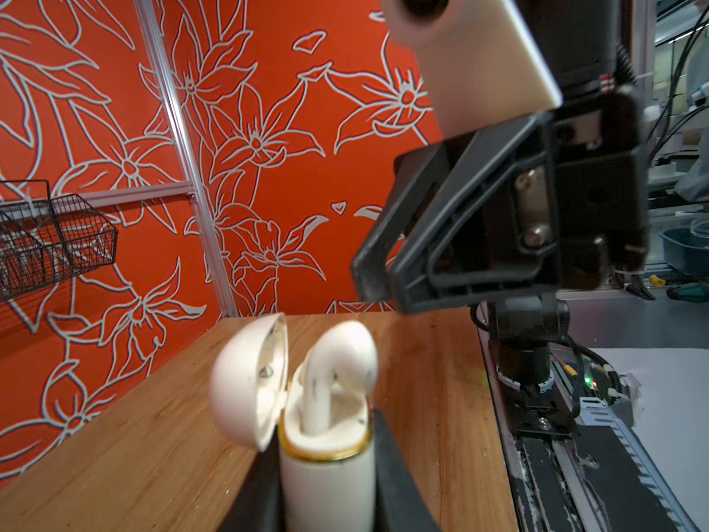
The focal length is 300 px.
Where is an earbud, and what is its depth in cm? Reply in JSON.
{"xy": [343, 355], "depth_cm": 6.7}
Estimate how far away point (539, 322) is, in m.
0.36
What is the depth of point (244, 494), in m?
0.07
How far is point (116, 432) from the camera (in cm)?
52.8
